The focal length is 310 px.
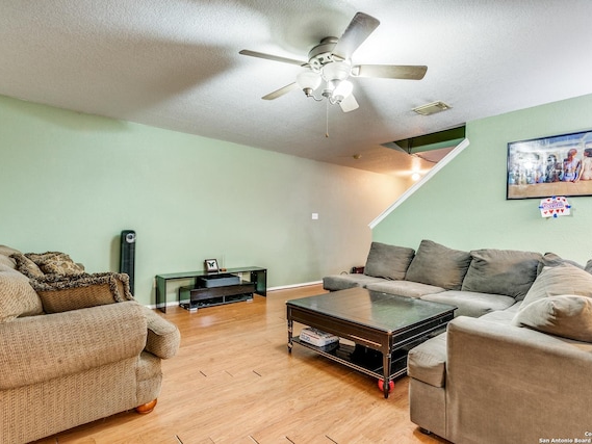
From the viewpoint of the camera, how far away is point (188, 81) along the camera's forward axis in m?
2.70

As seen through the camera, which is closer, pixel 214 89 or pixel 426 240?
pixel 214 89

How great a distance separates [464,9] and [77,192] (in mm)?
3959

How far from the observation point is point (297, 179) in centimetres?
551

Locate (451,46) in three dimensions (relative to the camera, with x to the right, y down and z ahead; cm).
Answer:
(107, -121, 213)

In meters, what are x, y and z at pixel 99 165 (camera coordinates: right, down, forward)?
(-2.31, -0.66, 3.62)

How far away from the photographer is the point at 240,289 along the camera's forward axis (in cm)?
431

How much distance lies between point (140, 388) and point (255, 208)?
3.50 meters

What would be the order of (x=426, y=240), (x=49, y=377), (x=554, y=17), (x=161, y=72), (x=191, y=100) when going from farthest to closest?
(x=426, y=240), (x=191, y=100), (x=161, y=72), (x=554, y=17), (x=49, y=377)

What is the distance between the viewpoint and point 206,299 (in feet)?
13.4

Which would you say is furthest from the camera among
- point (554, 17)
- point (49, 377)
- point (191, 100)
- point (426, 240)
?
point (426, 240)

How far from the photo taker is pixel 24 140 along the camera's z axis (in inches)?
126

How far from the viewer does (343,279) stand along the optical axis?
379cm

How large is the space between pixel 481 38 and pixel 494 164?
1.83 metres

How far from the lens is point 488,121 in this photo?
3526 mm

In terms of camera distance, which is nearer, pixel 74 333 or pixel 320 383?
pixel 74 333

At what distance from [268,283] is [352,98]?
350 centimetres

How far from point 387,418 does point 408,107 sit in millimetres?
2852

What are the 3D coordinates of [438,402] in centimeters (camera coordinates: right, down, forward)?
(69, 88, 150)

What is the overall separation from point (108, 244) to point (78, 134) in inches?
51.2

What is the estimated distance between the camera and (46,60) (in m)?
2.37

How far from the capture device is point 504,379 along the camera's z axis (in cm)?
130

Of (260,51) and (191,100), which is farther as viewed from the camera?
(191,100)
